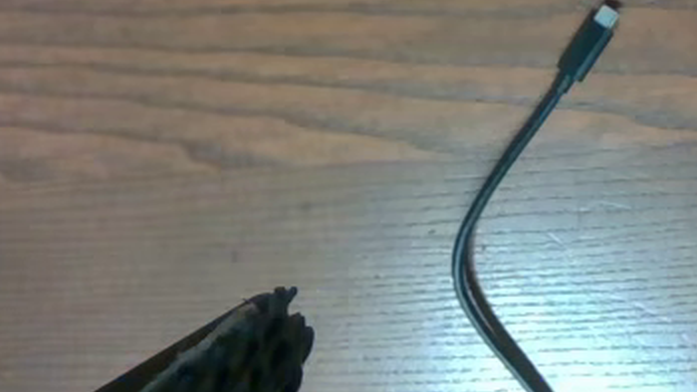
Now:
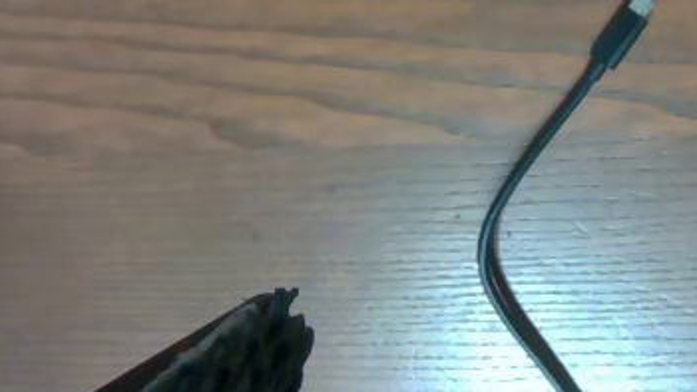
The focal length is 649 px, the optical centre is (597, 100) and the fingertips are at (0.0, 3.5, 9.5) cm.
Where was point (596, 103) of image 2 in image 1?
[566, 115]
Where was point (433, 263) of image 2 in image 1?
[409, 278]
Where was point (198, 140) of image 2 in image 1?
[173, 162]
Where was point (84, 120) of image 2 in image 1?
[60, 145]
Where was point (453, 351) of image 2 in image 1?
[432, 364]
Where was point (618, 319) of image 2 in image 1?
[594, 329]
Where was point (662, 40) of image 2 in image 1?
[629, 51]
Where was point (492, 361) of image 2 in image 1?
[472, 373]
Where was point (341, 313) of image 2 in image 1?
[321, 330]
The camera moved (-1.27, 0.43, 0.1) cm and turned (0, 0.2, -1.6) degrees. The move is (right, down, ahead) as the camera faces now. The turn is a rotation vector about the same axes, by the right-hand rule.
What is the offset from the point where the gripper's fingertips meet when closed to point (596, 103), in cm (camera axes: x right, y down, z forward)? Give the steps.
Same point in image 1: (566, 115)
Lens distortion: small
Corrected for the turn = (566, 115) rotated by (0, -0.2, 1.6) degrees = (563, 114)
Parallax in x = 563 - 596 = -33 px
Pixels from centre = 563 - 597 = -34 px
Depth = (focal length * move right - pixels from centre * move ahead) / parallax = (649 * (-1.27) - (-34) * 0.1) / (-33) = (-824.23 - (-3.4)) / (-33) = -820.83 / (-33) = 24.9 cm
Right of the camera = (x - centre x) * depth / focal length = (596 - 597) * 24.9 / 649 = 0.0 cm
Down from the camera = (y - centre y) * depth / focal length = (103 - 100) * 24.9 / 649 = 0.1 cm
From the fingertips = (right, down, depth) - fingertips = (0.0, 0.1, 24.9) - (0.0, 3.5, 9.5) = (0.0, -3.4, 15.4) cm
Between the fingers? no
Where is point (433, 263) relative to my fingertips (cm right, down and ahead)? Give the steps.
Same point in image 1: (409, 278)
Lens distortion: small
Corrected for the turn = (409, 278) rotated by (0, -0.2, 1.6) degrees = (402, 273)
Parallax in x = 402 - 433 = -31 px
Pixels from centre = 402 - 597 = -195 px
Depth = (focal length * move right - pixels from centre * move ahead) / parallax = (649 * (-1.27) - (-195) * 0.1) / (-31) = (-824.23 - (-19.5)) / (-31) = -804.73 / (-31) = 26.0 cm
Right of the camera = (x - centre x) * depth / focal length = (433 - 597) * 26.0 / 649 = -6.6 cm
Down from the camera = (y - centre y) * depth / focal length = (263 - 100) * 26.0 / 649 = 6.5 cm
From the fingertips = (right, down, depth) - fingertips = (-6.6, 6.5, 26.0) - (0.0, 3.5, 9.5) = (-6.6, 3.0, 16.5) cm
Between the fingers? no
